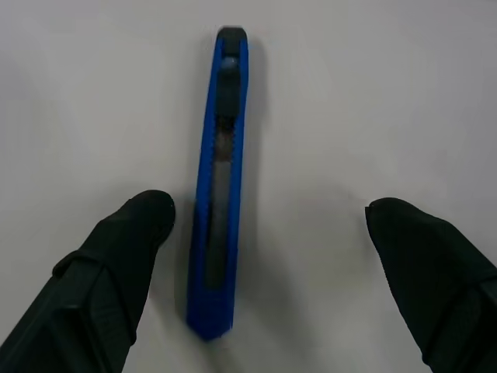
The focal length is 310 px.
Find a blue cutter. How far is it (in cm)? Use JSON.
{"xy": [214, 240], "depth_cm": 10.1}
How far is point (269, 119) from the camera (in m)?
0.119
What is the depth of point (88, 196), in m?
0.106
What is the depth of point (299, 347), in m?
0.096
